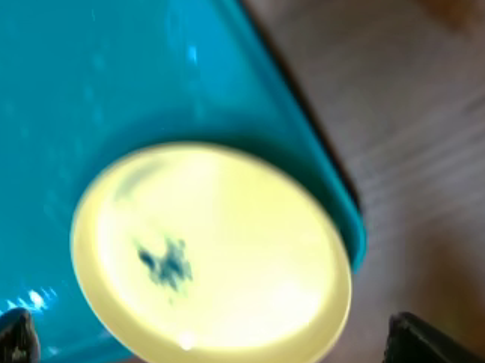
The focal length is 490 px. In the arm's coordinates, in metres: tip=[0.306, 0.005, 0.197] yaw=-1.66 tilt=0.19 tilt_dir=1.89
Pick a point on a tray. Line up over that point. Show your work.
Tray: pixel (53, 48)
Spot straight below the gripper: (273, 47)
Error right in the image ≈ -0.131 m
Error up in the image ≈ -0.008 m
Image right, in the arm's axes = (cos(yaw), sin(yaw)) = (cos(-1.66), sin(-1.66)) = (-0.089, -0.996)
Image up, in the arm's axes = (-sin(yaw), cos(yaw)) = (0.996, -0.089)
Move = error right × image right + error up × image up = -0.131 × (-0.089, -0.996) + (-0.008) × (0.996, -0.089) = (0.004, 0.131) m
New position = tip + move = (0.306, 0.005) + (0.004, 0.131) = (0.310, 0.136) m
Distance to move = √(0.004² + 0.131²) = 0.131 m
Lined up before moving (within 0.02 m)? 0.131 ≥ 0.02, so no
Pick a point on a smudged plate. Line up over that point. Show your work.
Smudged plate: pixel (210, 262)
Spot straight below the gripper: (273, 47)
Error right in the image ≈ -0.033 m
Error up in the image ≈ -0.149 m
Image right, in the arm's axes = (cos(yaw), sin(yaw)) = (cos(-1.66), sin(-1.66)) = (-0.089, -0.996)
Image up, in the arm's axes = (-sin(yaw), cos(yaw)) = (0.996, -0.089)
Move = error right × image right + error up × image up = -0.033 × (-0.089, -0.996) + (-0.149) × (0.996, -0.089) = (-0.145, 0.046) m
New position = tip + move = (0.306, 0.005) + (-0.145, 0.046) = (0.161, 0.051) m
Distance to move = √((-0.145)² + 0.046²) = 0.152 m
Lined up before moving (within 0.02 m)? 0.152 ≥ 0.02, so no
